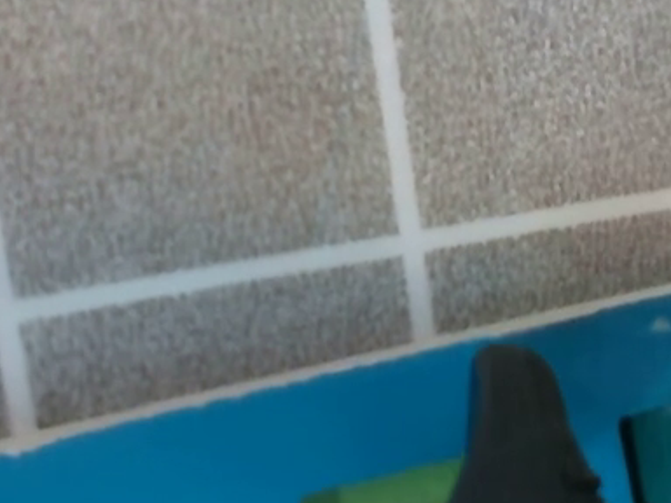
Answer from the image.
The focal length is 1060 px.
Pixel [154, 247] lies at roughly 128 mm from the camera.
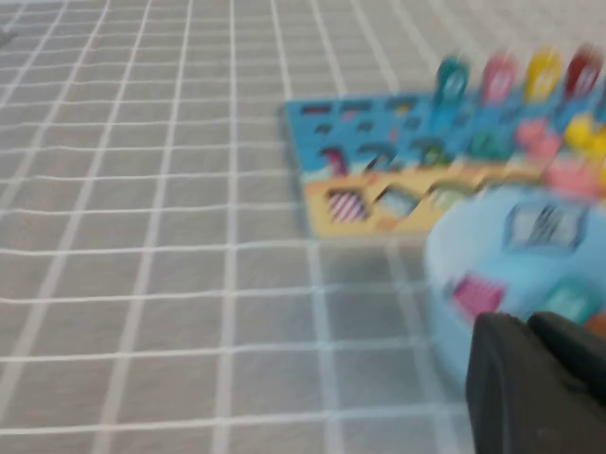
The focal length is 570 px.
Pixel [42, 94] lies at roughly 513 mm from the camera.
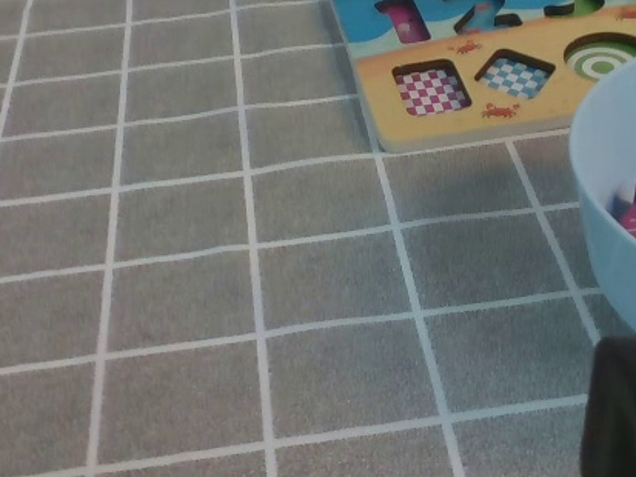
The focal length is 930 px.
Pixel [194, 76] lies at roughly 396 mm from the camera.
